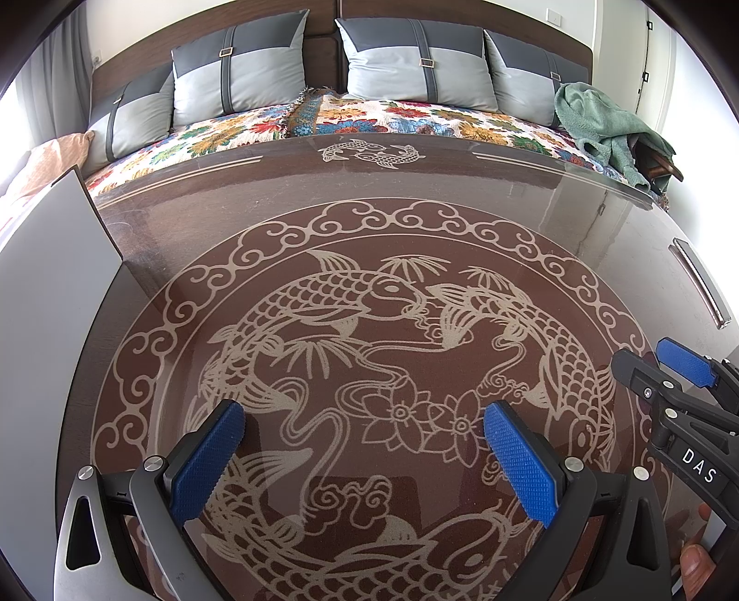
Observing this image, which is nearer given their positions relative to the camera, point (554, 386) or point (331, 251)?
point (554, 386)

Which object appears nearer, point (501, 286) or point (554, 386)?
point (554, 386)

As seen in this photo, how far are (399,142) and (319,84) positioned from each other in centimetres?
91.1

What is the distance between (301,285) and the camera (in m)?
0.16

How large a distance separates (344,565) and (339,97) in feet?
3.71

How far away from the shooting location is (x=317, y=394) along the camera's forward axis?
11.6 cm

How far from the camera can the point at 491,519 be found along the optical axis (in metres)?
0.08

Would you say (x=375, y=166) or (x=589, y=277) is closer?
(x=589, y=277)

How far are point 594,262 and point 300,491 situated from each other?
0.848ft

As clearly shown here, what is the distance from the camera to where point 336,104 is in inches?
29.31

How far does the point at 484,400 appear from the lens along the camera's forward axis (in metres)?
0.11

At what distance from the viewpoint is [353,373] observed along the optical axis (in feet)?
0.40

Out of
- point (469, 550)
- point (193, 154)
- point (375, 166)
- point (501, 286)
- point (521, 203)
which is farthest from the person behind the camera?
point (193, 154)

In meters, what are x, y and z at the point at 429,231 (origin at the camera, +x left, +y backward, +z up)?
(-0.042, -0.190, 0.048)

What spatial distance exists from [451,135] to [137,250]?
66.5 centimetres

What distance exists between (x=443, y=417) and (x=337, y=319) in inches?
2.72

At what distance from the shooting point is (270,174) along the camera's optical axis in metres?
0.25

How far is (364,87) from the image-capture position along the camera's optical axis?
791mm

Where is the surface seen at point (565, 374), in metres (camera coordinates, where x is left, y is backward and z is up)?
(-0.104, -0.121, -0.037)

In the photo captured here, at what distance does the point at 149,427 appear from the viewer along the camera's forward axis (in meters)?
0.10

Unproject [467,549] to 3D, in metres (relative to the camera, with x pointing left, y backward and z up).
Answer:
(-0.039, -0.073, -0.094)

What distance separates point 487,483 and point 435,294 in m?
0.10

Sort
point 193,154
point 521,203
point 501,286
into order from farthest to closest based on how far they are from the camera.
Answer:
point 193,154 → point 521,203 → point 501,286
